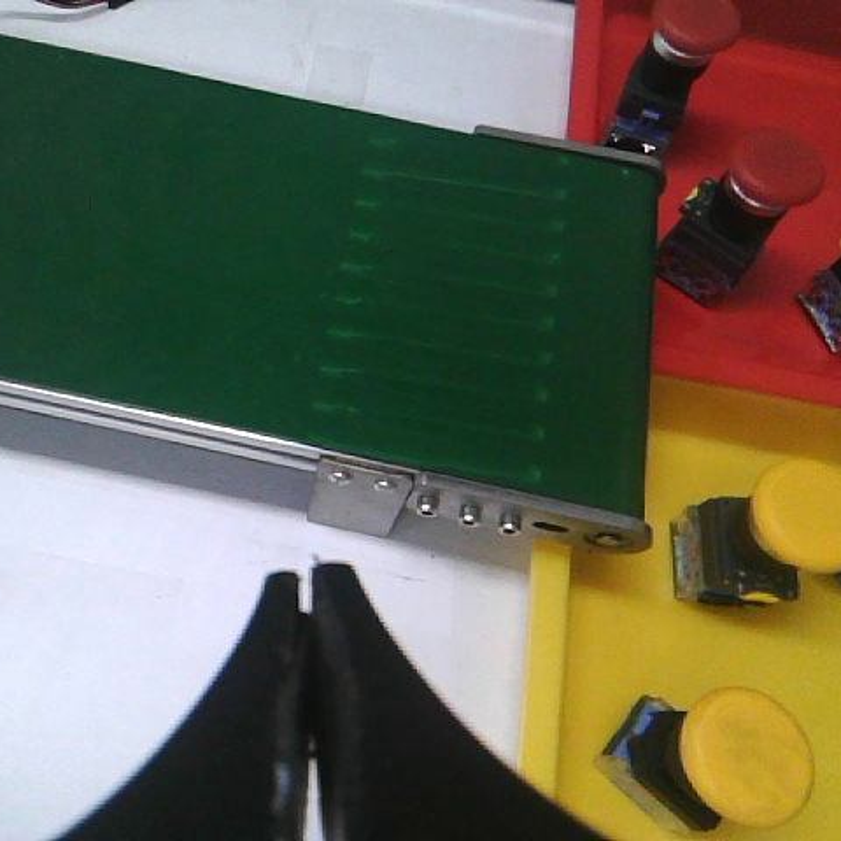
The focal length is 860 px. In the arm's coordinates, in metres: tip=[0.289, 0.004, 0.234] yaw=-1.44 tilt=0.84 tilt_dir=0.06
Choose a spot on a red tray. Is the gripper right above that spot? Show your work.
Red tray: at (607, 72)
Spot straight below the gripper: (282, 772)
Gap right in the picture ≈ 0.174 m
Gap up in the picture ≈ 0.338 m
Picture right, in the arm's axes = (cos(yaw), sin(yaw)) = (cos(-1.44), sin(-1.44)) = (0.130, -0.991)
Picture up, in the arm's axes = (-sin(yaw), cos(yaw)) = (0.991, 0.130)
Move = gap right * picture right + gap up * picture up = 0.174 * (0.130, -0.991) + 0.338 * (0.991, 0.130) = (0.358, -0.128) m
Goal = tip + move = (0.289, 0.004) + (0.358, -0.128) = (0.647, -0.124) m
Length of the move = sqrt(0.358^2 + (-0.128)^2) = 0.380 m
Lined up (within 0.02 m)? 0.380 >= 0.02, so no
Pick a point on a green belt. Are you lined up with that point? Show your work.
Green belt: at (153, 246)
Spot straight below the gripper: (282, 772)
Gap right in the picture ≈ -0.049 m
Gap up in the picture ≈ 0.173 m
Picture right, in the arm's axes = (cos(yaw), sin(yaw)) = (cos(-1.44), sin(-1.44)) = (0.130, -0.991)
Picture up, in the arm's axes = (-sin(yaw), cos(yaw)) = (0.991, 0.130)
Move = gap right * picture right + gap up * picture up = -0.049 * (0.130, -0.991) + 0.173 * (0.991, 0.130) = (0.165, 0.071) m
Goal = tip + move = (0.289, 0.004) + (0.165, 0.071) = (0.454, 0.075) m
Length of the move = sqrt(0.165^2 + 0.071^2) = 0.180 m
Lined up (within 0.02 m)? 0.180 >= 0.02, so no
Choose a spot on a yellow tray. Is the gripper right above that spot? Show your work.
Yellow tray: at (589, 666)
Spot straight below the gripper: (282, 772)
Gap right in the picture ≈ 0.118 m
Gap up in the picture ≈ 0.035 m
Picture right, in the arm's axes = (cos(yaw), sin(yaw)) = (cos(-1.44), sin(-1.44)) = (0.130, -0.991)
Picture up, in the arm's axes = (-sin(yaw), cos(yaw)) = (0.991, 0.130)
Move = gap right * picture right + gap up * picture up = 0.118 * (0.130, -0.991) + 0.035 * (0.991, 0.130) = (0.050, -0.112) m
Goal = tip + move = (0.289, 0.004) + (0.050, -0.112) = (0.339, -0.108) m
Length of the move = sqrt(0.050^2 + (-0.112)^2) = 0.123 m
Lined up (within 0.02 m)? 0.123 >= 0.02, so no
